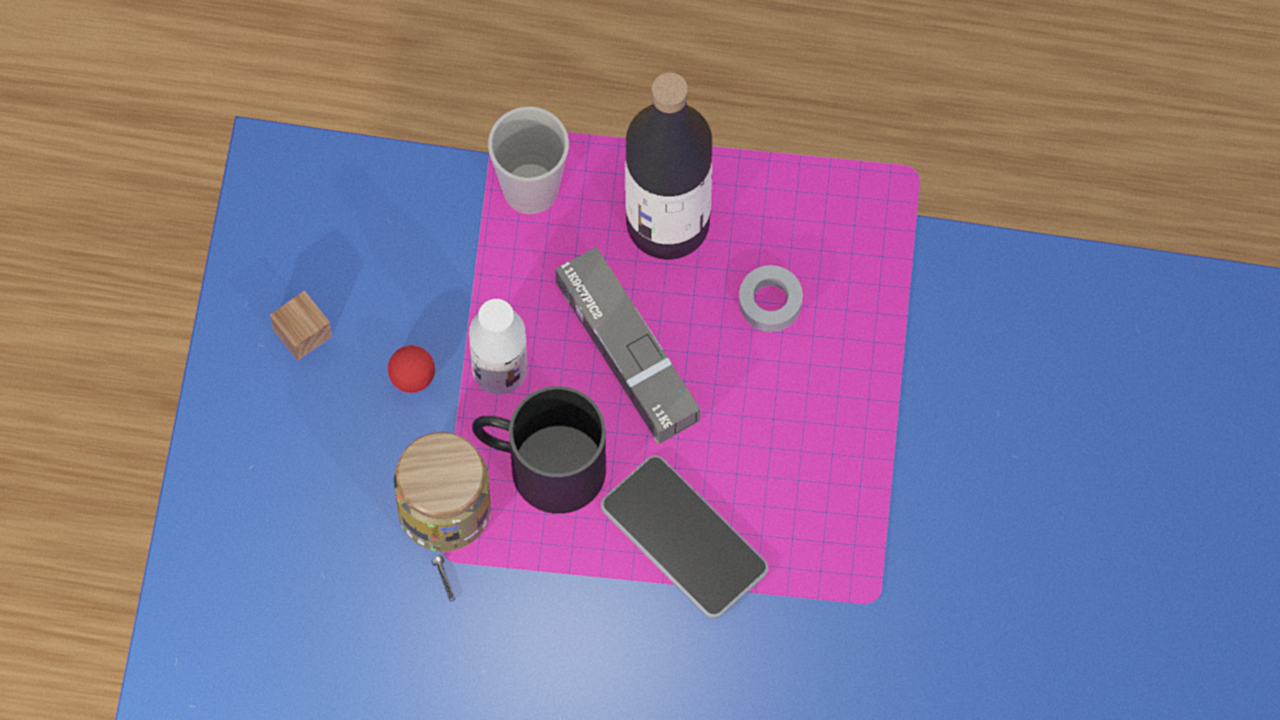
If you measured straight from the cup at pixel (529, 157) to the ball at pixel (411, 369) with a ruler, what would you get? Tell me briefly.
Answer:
Close to 0.24 m.
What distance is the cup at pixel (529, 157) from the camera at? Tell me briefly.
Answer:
About 4.82 m.
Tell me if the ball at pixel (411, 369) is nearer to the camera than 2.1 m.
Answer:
no
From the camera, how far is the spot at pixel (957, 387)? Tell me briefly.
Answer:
Approximately 4.76 m.
